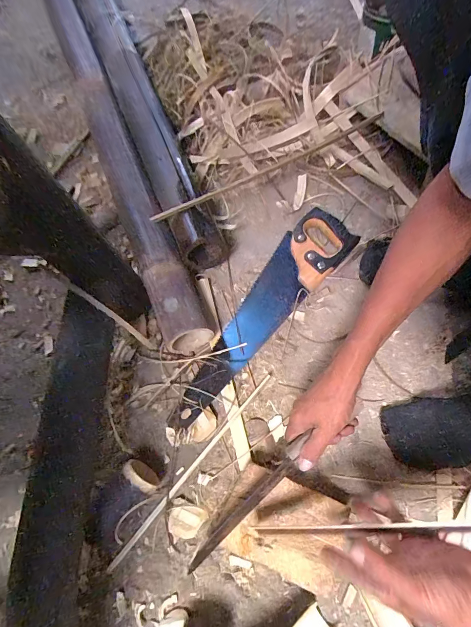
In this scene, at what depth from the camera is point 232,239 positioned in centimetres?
66.9

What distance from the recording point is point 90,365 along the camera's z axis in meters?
0.60

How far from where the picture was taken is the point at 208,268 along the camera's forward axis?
0.64 metres

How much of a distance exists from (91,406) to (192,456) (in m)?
0.18

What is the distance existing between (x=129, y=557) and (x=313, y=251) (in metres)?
0.56

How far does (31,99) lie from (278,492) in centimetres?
92.4

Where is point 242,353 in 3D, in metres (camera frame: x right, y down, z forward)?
(0.020, 0.075, 0.567)

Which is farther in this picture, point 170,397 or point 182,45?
point 182,45

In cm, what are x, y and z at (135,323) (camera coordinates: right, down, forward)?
(-15.8, 2.8, 60.2)

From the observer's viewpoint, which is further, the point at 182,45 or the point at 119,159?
the point at 182,45

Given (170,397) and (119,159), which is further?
(119,159)

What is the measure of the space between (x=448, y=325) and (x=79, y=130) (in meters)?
0.85

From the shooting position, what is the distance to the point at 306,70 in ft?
2.50

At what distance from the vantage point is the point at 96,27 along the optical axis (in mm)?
811

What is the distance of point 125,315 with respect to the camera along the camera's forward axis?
59.4 cm

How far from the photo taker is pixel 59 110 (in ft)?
2.86

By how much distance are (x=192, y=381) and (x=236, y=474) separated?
164 mm

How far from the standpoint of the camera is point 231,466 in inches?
19.49

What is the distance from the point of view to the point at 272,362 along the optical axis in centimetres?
55.9

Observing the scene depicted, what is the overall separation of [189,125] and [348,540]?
2.536 ft

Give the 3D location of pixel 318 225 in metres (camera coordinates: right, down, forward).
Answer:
(0.162, -0.153, 0.632)

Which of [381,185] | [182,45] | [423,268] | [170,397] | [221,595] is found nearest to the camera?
[423,268]

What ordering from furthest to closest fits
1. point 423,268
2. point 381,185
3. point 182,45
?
point 182,45 → point 381,185 → point 423,268
